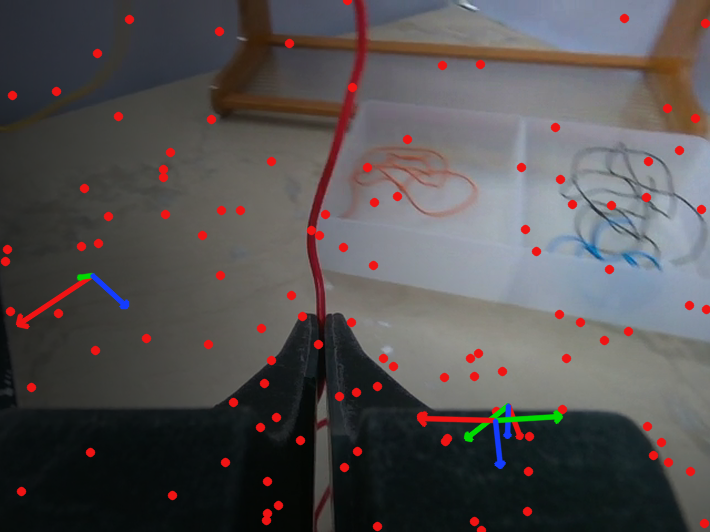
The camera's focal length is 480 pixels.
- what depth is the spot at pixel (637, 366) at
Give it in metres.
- 0.325 m
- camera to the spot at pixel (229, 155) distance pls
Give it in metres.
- 0.494 m
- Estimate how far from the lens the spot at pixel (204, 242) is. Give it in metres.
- 0.406 m
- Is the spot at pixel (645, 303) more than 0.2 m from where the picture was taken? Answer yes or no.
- yes
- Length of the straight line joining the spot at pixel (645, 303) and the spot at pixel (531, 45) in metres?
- 0.483 m
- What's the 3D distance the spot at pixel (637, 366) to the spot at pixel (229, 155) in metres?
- 0.402 m
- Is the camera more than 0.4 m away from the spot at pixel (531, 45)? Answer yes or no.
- yes
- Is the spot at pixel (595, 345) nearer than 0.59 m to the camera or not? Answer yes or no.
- yes
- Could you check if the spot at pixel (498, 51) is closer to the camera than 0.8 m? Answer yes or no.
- yes
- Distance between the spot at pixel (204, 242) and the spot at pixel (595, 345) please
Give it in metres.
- 0.310 m
